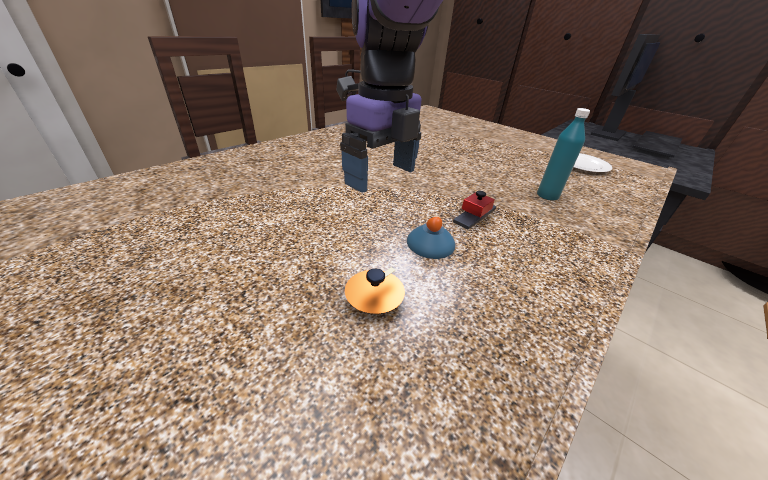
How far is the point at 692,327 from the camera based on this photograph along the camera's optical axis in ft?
5.846

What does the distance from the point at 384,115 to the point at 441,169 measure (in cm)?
79.8

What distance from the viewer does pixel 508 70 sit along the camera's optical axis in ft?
8.706

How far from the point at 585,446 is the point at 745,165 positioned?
2.086 metres

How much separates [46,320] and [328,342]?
0.483m

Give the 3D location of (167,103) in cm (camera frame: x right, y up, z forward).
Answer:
(-158.9, 100.2, 225.4)

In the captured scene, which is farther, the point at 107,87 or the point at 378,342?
the point at 107,87

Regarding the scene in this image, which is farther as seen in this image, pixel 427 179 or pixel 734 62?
pixel 734 62

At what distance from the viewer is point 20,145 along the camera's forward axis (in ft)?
5.748

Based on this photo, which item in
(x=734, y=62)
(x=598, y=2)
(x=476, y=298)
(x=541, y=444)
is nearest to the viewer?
(x=541, y=444)

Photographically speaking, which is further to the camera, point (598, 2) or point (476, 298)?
point (598, 2)

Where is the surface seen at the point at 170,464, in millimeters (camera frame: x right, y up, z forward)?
(-259, -272, 372)

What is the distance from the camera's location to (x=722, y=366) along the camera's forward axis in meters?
1.583

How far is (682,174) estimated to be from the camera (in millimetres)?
1643

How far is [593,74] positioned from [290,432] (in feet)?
9.566

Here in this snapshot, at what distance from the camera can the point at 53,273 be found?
611 millimetres

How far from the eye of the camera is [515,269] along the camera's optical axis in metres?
0.702

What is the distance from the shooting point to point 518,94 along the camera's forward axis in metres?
2.669

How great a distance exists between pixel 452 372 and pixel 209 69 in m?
2.718

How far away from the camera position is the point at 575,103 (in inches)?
95.11

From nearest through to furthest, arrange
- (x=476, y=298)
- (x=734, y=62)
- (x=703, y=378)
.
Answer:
(x=476, y=298), (x=703, y=378), (x=734, y=62)

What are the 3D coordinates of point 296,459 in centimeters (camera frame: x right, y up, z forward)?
(-10.9, -27.4, 38.4)

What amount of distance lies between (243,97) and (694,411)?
2626 mm
